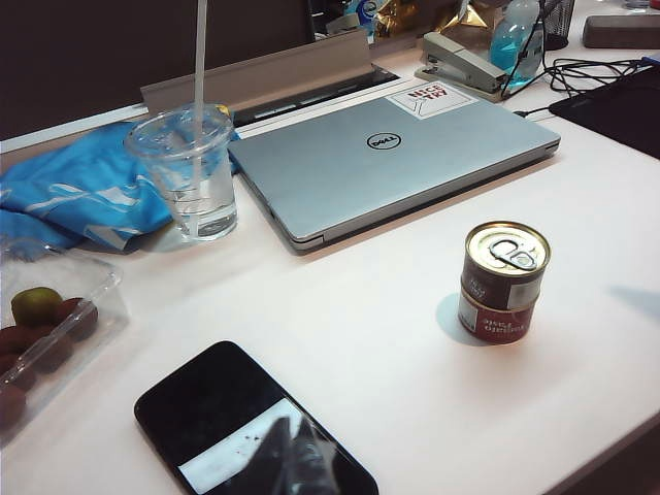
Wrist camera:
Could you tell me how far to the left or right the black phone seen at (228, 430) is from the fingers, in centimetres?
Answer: left: 6.3 centimetres
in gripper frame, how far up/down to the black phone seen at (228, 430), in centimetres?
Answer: down: 16.9 centimetres
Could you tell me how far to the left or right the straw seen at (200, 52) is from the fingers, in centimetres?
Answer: left: 11.8 centimetres
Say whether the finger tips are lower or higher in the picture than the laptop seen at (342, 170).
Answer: lower
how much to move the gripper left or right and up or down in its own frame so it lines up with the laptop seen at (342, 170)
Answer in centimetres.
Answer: right: 1.0 centimetres; down: 9.3 centimetres
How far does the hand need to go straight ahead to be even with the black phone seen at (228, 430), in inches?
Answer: 5.6 inches
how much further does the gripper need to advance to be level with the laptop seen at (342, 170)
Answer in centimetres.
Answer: 42.4 centimetres
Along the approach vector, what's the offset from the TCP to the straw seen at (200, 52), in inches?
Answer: 15.3 inches
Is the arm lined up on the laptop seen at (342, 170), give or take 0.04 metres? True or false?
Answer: false
